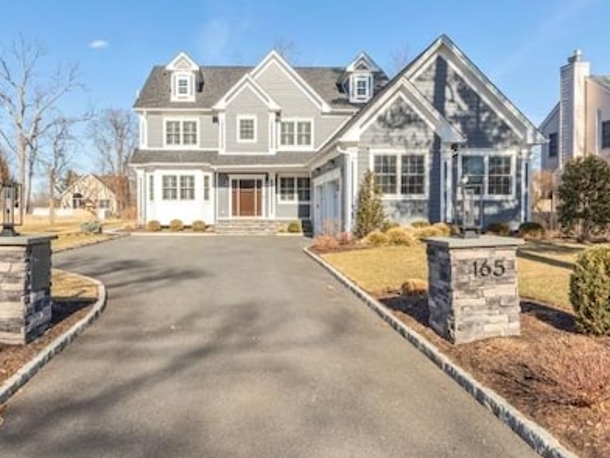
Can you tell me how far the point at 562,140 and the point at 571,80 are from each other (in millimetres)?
3017

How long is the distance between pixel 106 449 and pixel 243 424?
1.12 meters

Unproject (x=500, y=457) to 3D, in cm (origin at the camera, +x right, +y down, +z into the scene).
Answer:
(141, 166, 416)

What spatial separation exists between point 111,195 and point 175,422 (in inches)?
2763

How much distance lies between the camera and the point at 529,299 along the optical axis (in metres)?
9.05

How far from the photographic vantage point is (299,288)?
10974 mm

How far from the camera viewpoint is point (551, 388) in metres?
4.95

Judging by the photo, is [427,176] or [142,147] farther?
[142,147]

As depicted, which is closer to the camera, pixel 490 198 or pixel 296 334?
pixel 296 334

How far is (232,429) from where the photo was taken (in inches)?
176

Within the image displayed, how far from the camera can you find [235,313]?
8693mm

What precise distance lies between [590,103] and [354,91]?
11711mm

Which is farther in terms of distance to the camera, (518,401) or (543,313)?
(543,313)

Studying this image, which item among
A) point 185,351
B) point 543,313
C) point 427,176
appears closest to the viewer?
point 185,351

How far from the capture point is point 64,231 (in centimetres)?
2865

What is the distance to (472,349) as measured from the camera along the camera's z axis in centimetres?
640

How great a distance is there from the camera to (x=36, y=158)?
44128mm

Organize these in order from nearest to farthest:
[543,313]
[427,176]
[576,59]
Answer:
[543,313]
[427,176]
[576,59]

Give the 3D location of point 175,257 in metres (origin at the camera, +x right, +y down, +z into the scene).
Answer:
(-3.96, 0.86, 15.94)

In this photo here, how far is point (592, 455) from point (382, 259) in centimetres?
1063

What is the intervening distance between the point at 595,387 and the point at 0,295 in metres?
6.23

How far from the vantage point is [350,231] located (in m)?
19.3

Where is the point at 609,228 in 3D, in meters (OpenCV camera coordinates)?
(11.09, -0.09, 20.58)
